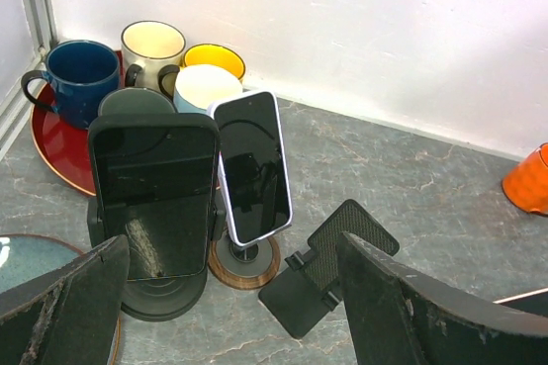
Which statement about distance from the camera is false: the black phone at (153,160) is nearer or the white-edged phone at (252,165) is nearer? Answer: the white-edged phone is nearer
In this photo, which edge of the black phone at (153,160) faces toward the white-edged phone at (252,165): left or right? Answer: right
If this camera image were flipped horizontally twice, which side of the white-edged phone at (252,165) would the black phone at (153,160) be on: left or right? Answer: left
